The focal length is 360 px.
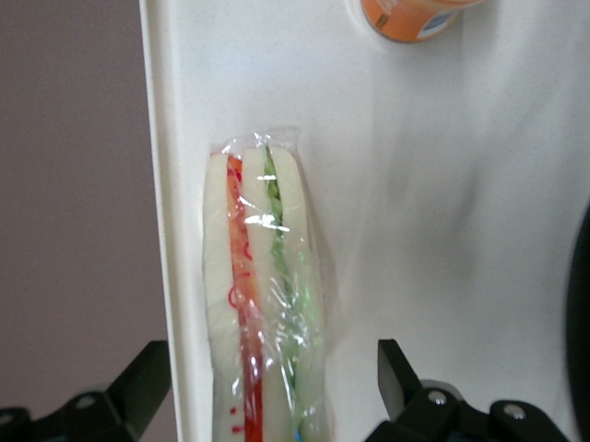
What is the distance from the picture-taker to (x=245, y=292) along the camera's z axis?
146mm

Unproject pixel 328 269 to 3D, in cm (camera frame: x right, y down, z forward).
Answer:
(1.7, 2.8, 21.0)

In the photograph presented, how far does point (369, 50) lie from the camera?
7.05 inches

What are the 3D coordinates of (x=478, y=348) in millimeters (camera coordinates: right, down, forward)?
(112, 79, 220)

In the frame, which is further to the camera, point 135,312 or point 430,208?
point 135,312

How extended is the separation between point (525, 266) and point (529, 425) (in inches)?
5.73

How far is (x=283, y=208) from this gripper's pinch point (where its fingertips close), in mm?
61

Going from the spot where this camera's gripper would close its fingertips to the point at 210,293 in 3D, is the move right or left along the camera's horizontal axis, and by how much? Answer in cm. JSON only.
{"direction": "left", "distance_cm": 2.7}

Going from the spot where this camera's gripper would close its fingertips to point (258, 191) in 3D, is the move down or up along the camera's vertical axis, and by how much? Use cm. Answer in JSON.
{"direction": "up", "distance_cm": 6.7}

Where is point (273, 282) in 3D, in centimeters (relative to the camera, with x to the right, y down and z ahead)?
(-1.1, 2.5, 14.8)

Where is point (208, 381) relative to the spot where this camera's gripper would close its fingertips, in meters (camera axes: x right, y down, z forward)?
(-0.050, 0.052, 0.077)

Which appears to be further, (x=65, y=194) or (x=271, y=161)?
(x=65, y=194)

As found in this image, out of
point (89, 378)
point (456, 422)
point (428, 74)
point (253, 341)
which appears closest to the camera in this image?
point (456, 422)

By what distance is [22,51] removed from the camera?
7.34 inches

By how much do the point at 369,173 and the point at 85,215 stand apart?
0.167 meters

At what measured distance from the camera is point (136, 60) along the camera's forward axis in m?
0.185

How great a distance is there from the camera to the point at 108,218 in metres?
0.208

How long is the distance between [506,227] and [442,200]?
4.1 cm

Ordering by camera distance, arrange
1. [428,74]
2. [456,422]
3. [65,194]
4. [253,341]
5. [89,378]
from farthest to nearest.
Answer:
[89,378], [65,194], [428,74], [253,341], [456,422]

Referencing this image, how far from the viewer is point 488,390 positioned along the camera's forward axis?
0.745 ft

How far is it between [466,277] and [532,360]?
0.073m

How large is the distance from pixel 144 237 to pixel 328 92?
13.4cm

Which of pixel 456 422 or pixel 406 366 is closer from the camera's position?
pixel 456 422

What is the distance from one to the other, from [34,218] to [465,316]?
0.870ft

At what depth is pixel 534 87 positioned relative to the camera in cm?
18.1

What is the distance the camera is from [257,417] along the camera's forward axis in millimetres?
127

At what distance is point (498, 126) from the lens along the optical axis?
0.611ft
